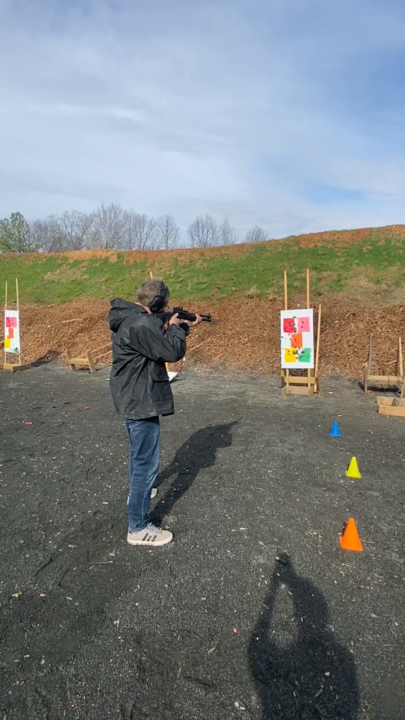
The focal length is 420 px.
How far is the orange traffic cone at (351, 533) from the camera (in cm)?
343.4
